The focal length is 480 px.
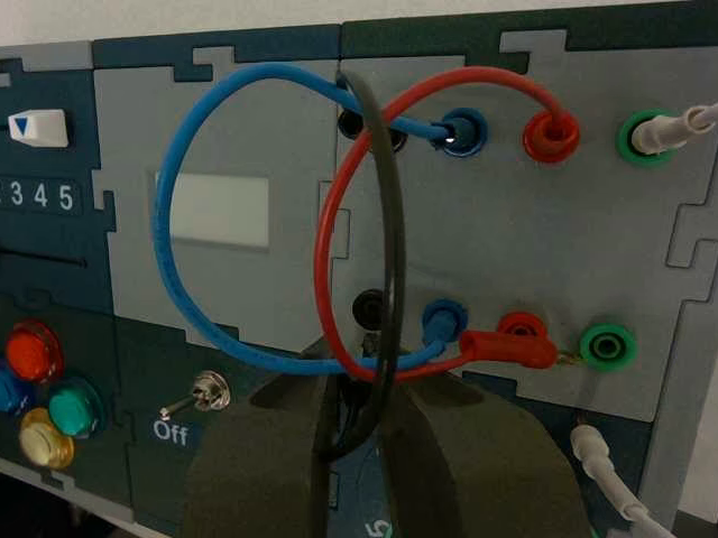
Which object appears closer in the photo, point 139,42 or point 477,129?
point 477,129

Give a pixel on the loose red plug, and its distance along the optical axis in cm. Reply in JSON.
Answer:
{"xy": [515, 349], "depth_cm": 12.9}

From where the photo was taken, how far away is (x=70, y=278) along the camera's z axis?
0.20 meters

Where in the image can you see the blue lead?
(163, 214)

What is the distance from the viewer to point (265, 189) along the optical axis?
6.31 inches

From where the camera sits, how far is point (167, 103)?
0.16 m

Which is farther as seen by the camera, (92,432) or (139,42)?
(92,432)

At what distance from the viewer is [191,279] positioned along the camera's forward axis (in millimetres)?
178

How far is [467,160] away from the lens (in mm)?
139

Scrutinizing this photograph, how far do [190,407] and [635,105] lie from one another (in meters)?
0.18

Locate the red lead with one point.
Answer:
(323, 248)

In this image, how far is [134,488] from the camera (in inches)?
8.47

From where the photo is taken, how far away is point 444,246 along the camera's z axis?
0.479 ft

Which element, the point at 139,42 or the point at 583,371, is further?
the point at 139,42

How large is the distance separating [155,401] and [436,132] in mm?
164

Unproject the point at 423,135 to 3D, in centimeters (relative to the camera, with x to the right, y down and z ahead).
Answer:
(1.4, -3.0, 10.7)

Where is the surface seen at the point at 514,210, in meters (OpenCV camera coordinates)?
(0.043, -0.017, 0.138)

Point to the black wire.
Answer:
[392,224]

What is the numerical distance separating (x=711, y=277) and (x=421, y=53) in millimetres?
96

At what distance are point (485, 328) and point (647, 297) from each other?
4.3 cm

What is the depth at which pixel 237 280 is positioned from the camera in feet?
0.56
